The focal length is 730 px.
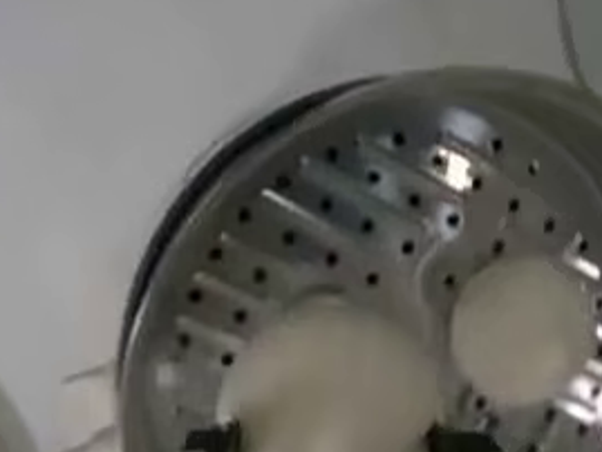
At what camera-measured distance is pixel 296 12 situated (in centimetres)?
50.3

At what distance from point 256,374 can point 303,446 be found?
0.028 metres

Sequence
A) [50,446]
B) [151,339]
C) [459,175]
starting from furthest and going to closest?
1. [50,446]
2. [459,175]
3. [151,339]

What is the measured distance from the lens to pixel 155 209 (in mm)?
493

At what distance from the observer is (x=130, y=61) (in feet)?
1.575

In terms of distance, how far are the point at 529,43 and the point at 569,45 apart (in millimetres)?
34

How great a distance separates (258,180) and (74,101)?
18.0 cm

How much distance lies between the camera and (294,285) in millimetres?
368

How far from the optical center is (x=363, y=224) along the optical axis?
37.4 cm

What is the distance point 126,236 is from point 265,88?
0.446 feet

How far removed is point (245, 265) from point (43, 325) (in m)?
0.194

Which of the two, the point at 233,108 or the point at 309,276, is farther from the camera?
the point at 233,108

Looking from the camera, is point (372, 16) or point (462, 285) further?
point (372, 16)

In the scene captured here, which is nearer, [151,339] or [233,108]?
[151,339]

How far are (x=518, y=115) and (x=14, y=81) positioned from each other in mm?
305

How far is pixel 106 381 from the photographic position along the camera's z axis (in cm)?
49.8

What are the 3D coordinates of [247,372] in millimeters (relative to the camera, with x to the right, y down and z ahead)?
(-18, 48, 239)

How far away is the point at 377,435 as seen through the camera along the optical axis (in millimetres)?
229

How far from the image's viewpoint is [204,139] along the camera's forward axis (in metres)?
0.496

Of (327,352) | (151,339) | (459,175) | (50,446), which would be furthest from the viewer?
(50,446)

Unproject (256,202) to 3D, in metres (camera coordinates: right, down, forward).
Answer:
(-0.022, -0.011, 0.359)

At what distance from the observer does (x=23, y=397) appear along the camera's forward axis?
484 mm

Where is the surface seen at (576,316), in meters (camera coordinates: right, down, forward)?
(0.137, 0.045, 0.362)
